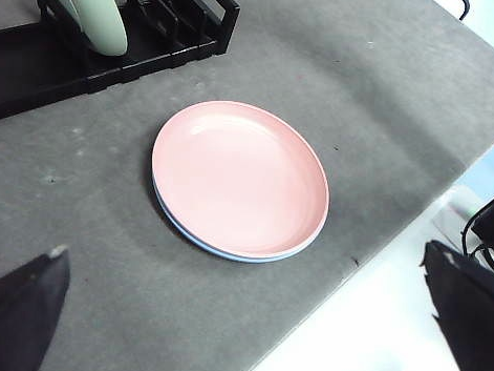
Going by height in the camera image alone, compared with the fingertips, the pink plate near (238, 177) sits higher.
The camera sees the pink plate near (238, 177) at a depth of 543 mm.
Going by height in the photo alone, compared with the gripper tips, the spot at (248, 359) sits lower.
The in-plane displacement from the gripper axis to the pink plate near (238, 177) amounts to 12 mm to the left and 155 mm down.
